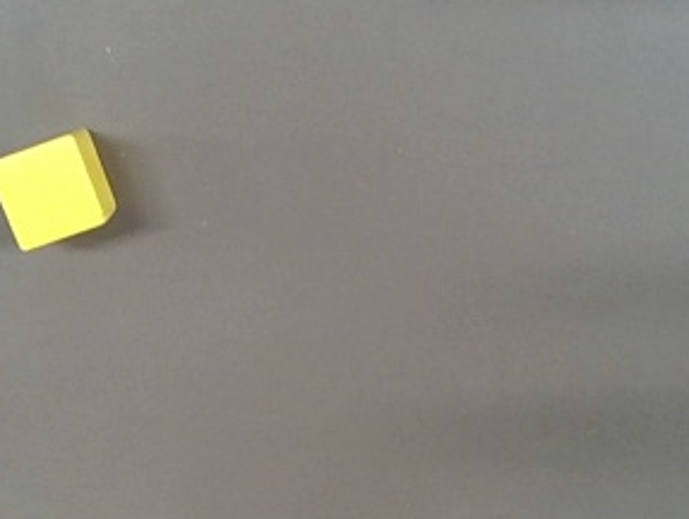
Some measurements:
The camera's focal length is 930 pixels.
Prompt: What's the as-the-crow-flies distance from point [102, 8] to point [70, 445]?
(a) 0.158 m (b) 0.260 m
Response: (b)

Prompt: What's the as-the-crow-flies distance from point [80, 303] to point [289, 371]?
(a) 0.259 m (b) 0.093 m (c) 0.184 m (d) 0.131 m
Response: (d)

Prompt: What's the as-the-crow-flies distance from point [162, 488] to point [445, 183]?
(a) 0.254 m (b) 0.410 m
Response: (a)

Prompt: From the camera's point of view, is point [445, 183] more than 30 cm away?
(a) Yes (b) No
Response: (a)

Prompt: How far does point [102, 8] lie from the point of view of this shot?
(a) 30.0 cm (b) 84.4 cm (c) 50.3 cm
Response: (c)

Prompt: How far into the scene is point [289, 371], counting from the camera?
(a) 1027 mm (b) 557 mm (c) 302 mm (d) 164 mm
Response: (b)

